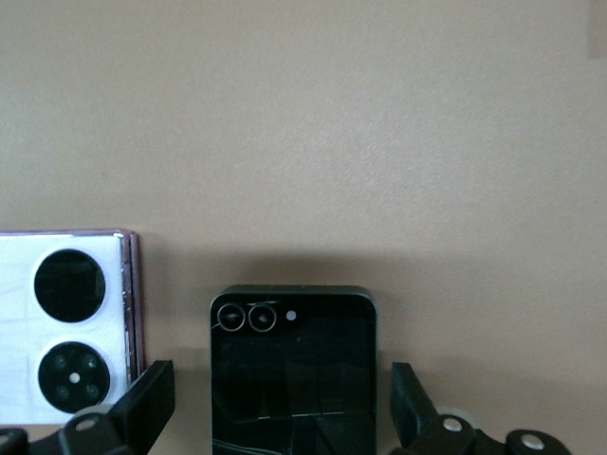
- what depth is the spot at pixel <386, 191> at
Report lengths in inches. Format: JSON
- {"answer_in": 6.5}
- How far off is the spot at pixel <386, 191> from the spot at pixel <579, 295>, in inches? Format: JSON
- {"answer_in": 3.8}
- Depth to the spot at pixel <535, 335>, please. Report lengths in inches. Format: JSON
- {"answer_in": 6.4}
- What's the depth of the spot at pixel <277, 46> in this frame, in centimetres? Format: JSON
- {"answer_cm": 16.4}
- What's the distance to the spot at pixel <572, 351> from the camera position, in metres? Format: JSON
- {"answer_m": 0.162}
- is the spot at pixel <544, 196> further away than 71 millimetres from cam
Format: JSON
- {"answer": true}
